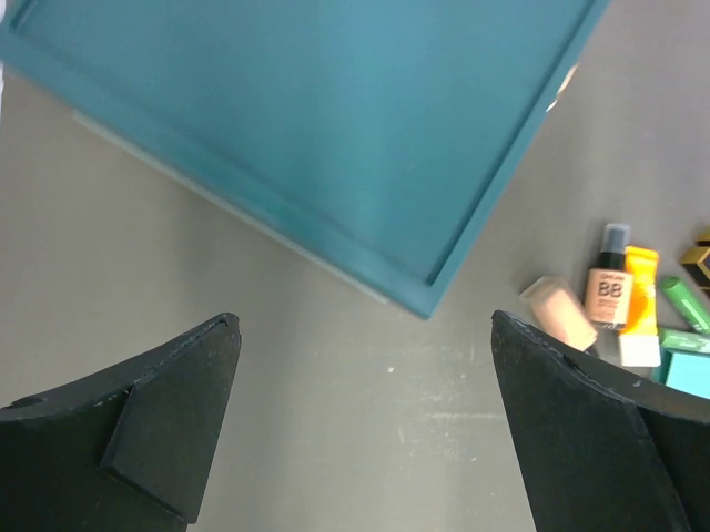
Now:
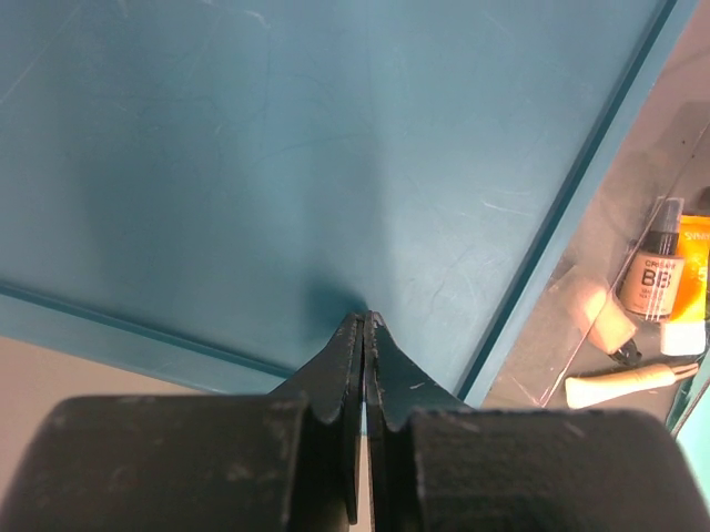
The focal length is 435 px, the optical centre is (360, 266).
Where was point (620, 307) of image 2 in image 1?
[583, 315]
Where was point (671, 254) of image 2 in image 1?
[621, 269]
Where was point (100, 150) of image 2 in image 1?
[226, 43]
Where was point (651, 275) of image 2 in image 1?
[606, 286]
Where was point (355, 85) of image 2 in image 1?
[382, 35]
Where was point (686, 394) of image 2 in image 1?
hidden
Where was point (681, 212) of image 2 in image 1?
[628, 240]
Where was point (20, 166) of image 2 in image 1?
[177, 44]
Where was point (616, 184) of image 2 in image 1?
[573, 214]
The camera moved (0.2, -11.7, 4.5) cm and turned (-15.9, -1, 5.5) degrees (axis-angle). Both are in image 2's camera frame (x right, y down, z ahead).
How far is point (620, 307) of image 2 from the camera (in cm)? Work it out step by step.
In image 1: (583, 315)
Lens distortion: small
With the camera's turn undone = (583, 315) rotated by (15.9, 1, -5.5) degrees = (594, 171)
Disparity in y = 171 - 307 = -136 px
Pixels from centre = 171 - 266 = -95 px
Depth = (focal length · move down - pixels from centre · move ahead) / disparity = (435 · (-11.7) - (-95) · 4.5) / (-136) = (-5089.5 - (-427.5)) / (-136) = -4662 / (-136) = 34.3 cm
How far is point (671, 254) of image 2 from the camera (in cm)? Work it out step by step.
In image 1: (621, 269)
Lens distortion: small
With the camera's turn undone = (621, 269) rotated by (15.9, 1, -5.5) degrees = (637, 117)
Disparity in y = 117 - 254 = -137 px
Pixels from centre = 117 - 266 = -149 px
Depth = (focal length · move down - pixels from centre · move ahead) / disparity = (435 · (-11.7) - (-149) · 4.5) / (-137) = (-5089.5 - (-670.5)) / (-137) = -4419 / (-137) = 32.3 cm
